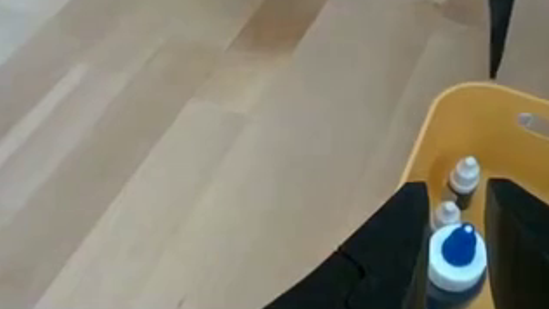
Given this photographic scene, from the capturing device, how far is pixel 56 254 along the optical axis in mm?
371

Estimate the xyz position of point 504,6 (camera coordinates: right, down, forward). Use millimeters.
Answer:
(139, -90, 317)

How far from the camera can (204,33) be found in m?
0.462

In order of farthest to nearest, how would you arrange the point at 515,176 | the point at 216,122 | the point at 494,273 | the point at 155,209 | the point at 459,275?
the point at 216,122, the point at 155,209, the point at 515,176, the point at 459,275, the point at 494,273

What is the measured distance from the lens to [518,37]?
1.436 feet

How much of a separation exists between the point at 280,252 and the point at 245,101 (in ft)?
0.397

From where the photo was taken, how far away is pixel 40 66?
454 millimetres

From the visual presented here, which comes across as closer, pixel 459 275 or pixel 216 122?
pixel 459 275

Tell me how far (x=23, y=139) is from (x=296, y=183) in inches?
7.36

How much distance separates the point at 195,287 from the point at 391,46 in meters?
0.233

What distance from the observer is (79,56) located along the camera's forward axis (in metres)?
0.457

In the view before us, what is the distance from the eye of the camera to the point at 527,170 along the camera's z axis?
0.347 metres

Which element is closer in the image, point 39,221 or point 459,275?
point 459,275

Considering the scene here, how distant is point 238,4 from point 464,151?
23.4cm

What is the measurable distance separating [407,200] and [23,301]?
0.319 meters

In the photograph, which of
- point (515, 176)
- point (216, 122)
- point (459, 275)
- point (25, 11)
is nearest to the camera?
point (459, 275)

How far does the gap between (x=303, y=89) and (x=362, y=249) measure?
0.355 meters

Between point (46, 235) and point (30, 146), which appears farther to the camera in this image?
point (30, 146)

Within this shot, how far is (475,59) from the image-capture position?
0.428 metres

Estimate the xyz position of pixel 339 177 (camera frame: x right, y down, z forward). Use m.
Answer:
(0.045, 0.016, 0.382)

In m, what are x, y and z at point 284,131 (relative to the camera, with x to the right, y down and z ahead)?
(0.008, -0.017, 0.406)

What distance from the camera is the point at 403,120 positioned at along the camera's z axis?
40.2 centimetres

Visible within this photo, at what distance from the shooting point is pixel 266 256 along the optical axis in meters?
0.358
